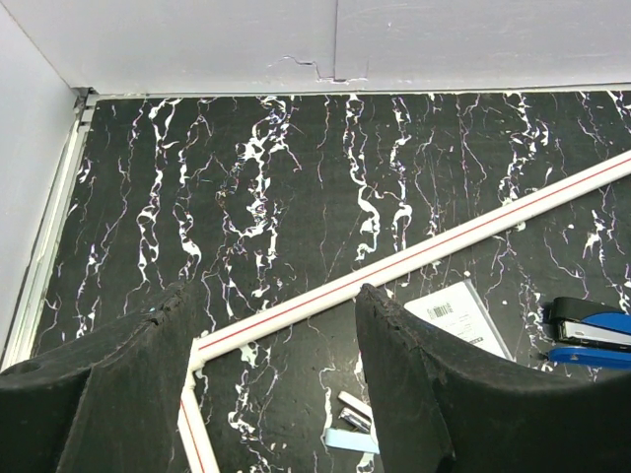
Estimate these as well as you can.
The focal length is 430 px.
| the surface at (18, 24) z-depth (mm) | 511 |
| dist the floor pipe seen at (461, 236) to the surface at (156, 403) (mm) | 441 |
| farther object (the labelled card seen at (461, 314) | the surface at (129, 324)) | labelled card seen at (461, 314) |
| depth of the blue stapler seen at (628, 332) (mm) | 442 |
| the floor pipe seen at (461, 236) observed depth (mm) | 491 |
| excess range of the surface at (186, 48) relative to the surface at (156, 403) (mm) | 451 |
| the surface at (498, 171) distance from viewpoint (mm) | 542 |
